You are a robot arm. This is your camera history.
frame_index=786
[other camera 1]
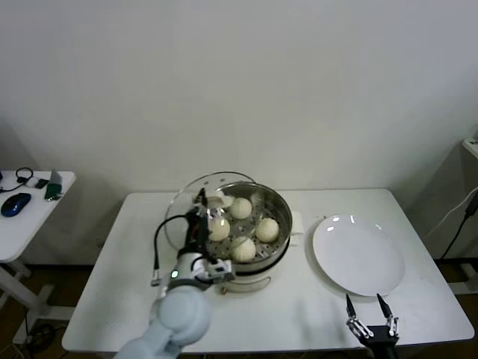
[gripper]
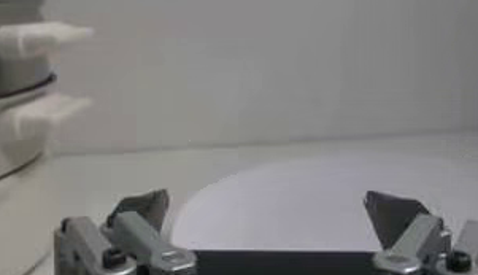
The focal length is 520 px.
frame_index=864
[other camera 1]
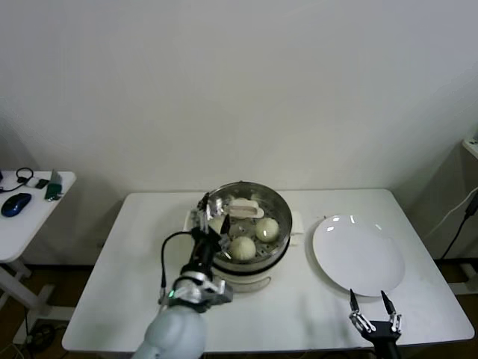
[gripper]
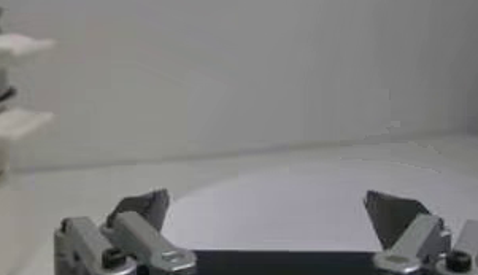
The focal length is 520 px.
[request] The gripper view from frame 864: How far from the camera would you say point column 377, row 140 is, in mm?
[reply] It's about 760mm away.
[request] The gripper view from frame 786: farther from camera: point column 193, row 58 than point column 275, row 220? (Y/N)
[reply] Y
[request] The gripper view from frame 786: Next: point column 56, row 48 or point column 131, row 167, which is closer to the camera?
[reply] That's point column 56, row 48.
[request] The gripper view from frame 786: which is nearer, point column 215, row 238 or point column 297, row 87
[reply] Point column 215, row 238 is nearer.
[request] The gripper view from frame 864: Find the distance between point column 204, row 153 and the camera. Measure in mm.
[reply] 743mm from the camera.
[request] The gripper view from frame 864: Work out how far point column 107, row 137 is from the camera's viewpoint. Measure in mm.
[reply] Close to 725mm.
